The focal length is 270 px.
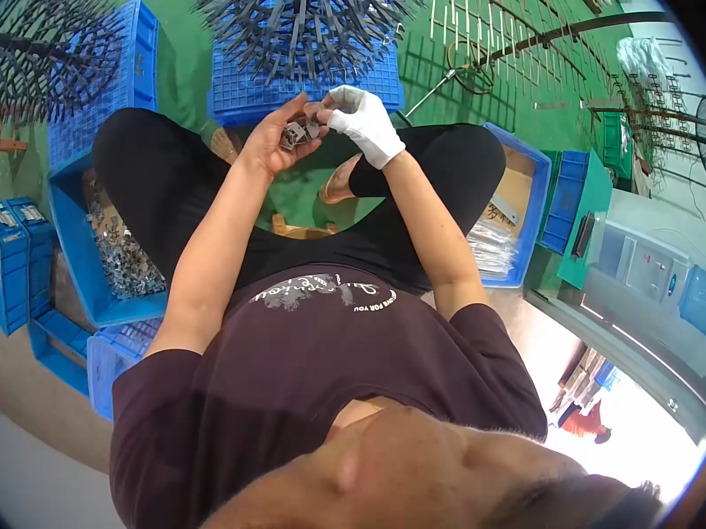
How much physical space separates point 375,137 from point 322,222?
1.641 feet

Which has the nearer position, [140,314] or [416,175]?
[416,175]

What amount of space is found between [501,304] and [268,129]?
4.359 ft

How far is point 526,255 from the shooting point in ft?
2.325

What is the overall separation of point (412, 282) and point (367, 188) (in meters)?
0.298

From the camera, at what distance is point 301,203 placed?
2.509 ft

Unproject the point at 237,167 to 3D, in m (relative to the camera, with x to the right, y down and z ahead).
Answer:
(-0.151, -0.128, 0.318)

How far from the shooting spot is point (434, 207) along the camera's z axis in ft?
1.170

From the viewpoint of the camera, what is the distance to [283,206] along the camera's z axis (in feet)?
2.473

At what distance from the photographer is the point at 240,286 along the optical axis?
369 millimetres

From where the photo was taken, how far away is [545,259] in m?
1.144

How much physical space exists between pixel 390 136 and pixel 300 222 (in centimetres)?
49.9

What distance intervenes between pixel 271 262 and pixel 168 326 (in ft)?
0.621

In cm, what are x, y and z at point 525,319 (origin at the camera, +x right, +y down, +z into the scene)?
(99.9, 31.7, 131.6)

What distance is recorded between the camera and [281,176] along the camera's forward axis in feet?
2.452

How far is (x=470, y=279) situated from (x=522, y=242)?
0.501 m

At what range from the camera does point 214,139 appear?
0.607 meters

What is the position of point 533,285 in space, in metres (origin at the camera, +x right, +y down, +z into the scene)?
(0.996, 0.118, 1.247)

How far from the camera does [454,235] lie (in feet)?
1.188
